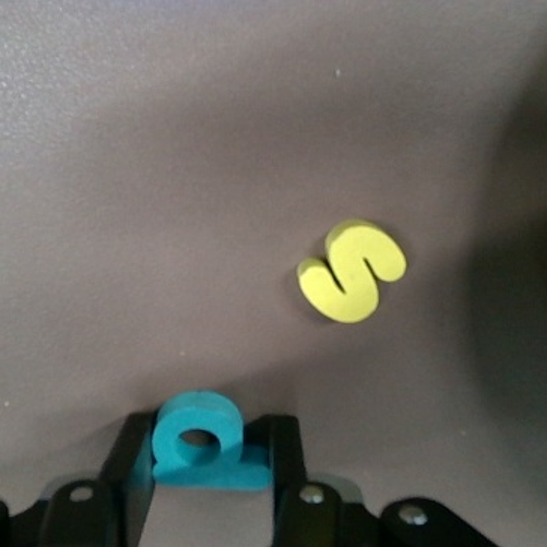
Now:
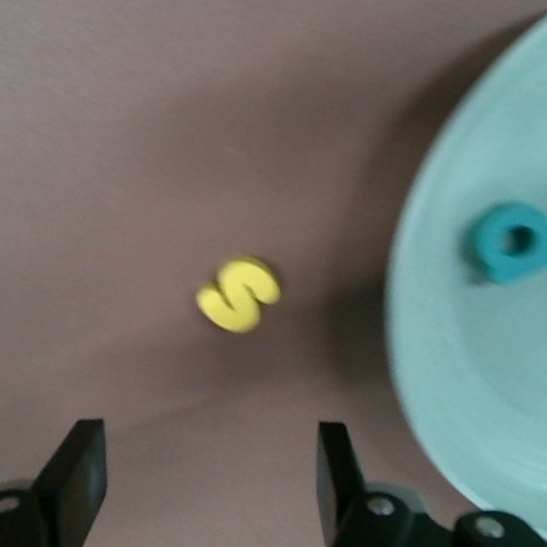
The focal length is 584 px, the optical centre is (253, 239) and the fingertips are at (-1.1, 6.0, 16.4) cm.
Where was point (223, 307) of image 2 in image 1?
[333, 290]
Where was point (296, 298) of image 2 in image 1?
[428, 269]
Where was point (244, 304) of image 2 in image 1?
[359, 284]
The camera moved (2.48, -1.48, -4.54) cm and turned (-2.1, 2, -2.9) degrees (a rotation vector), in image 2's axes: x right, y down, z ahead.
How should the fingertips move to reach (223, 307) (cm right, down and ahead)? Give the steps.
Same point in image 1: (333, 290)
Lens distortion: small
Corrected for the turn = (333, 290) rotated by (2.1, -2, 2.9) degrees = (310, 272)
Shift in x = 310 - 223 = 87 px
Pixels from centre = 310 - 253 = 57 px
Depth = (focal length × move right - pixels from centre × move ahead) / shift = (584 × 2.48 - 57 × (-4.54)) / 87 = (1448.32 - (-258.78)) / 87 = 1707.1 / 87 = 19.6 cm
Right of the camera = (x - centre x) × depth / focal length = (223 - 253) × 19.6 / 584 = -1.0 cm
Down from the camera = (y - centre y) × depth / focal length = (307 - 239) × 19.6 / 584 = 2.3 cm
From the fingertips = (right, down, depth) - fingertips = (-1.0, 2.3, 19.6) - (-1.1, 6.0, 16.4) = (0.1, -3.7, 3.2) cm
Would closing now pinch that exact spot? no
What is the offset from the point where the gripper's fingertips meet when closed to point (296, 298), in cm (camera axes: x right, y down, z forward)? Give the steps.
Same point in image 1: (428, 269)
Lens distortion: small
Corrected for the turn = (428, 269) rotated by (2.1, -2, 2.9) degrees = (405, 256)
Shift in x = 405 - 296 = 109 px
Pixels from centre = 405 - 253 = 152 px
Depth = (focal length × move right - pixels from centre × move ahead) / shift = (584 × 2.48 - 152 × (-4.54)) / 109 = (1448.32 - (-690.08)) / 109 = 2138.4 / 109 = 19.6 cm
Right of the camera = (x - centre x) × depth / focal length = (296 - 253) × 19.6 / 584 = 1.4 cm
Down from the camera = (y - centre y) × depth / focal length = (298 - 239) × 19.6 / 584 = 2.0 cm
From the fingertips = (right, down, depth) - fingertips = (1.4, 2.0, 19.6) - (-1.1, 6.0, 16.4) = (2.5, -4.0, 3.2) cm
Would closing now pinch that exact spot? no
